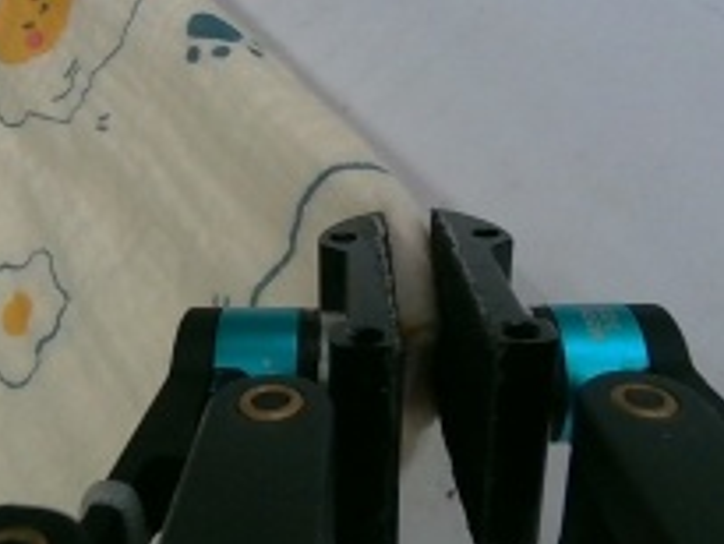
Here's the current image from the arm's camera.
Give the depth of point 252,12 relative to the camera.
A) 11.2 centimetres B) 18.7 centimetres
B
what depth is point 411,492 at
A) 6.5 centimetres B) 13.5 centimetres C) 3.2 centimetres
B
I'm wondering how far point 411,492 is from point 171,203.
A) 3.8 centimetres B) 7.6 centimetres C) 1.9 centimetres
B
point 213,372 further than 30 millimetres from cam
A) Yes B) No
A
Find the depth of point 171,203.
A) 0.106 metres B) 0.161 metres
B
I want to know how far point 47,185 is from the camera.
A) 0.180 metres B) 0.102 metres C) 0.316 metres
A
